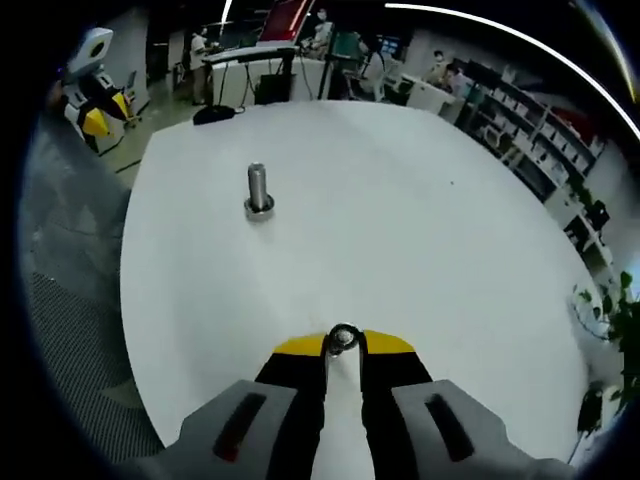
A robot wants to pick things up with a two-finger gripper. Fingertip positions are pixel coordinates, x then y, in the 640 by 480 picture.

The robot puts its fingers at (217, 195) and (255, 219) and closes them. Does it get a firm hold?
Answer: No

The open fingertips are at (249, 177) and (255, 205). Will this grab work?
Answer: Yes

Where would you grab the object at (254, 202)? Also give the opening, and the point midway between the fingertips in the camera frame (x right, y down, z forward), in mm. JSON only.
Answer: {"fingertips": [[240, 192], [275, 188]], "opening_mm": 40, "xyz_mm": [-85, -54, 216]}

